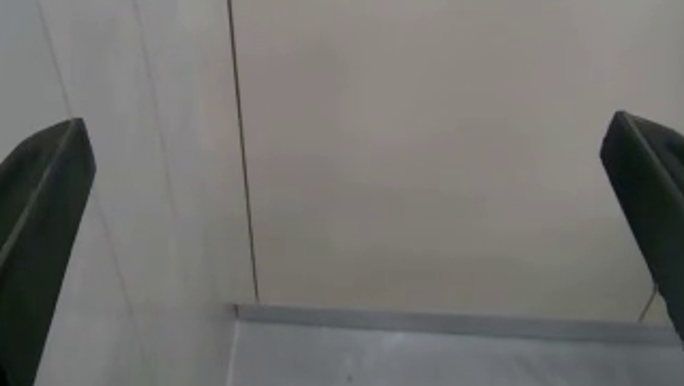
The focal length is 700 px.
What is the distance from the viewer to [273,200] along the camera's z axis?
0.633 metres

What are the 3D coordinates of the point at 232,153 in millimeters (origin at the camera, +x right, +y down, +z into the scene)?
(-94, -34, 594)

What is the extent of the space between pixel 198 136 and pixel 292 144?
7.9 cm

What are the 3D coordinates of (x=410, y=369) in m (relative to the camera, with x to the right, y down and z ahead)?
(0.076, 0.200, 0.808)

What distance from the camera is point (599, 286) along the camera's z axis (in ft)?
2.330

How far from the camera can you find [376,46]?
0.521m

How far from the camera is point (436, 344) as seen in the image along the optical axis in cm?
84.0

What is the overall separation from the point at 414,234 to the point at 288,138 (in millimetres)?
163

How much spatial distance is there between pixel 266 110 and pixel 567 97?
0.235 m

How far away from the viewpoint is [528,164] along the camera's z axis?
597 millimetres

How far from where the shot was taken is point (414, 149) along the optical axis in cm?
58.9

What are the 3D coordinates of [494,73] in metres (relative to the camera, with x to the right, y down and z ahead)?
(0.115, -0.091, 0.536)

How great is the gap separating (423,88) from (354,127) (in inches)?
2.58

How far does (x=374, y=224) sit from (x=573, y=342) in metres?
0.347

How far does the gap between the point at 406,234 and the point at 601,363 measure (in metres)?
0.339

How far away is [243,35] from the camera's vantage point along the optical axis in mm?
514

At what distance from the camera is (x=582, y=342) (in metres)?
0.852

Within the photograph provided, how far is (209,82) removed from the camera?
544 mm
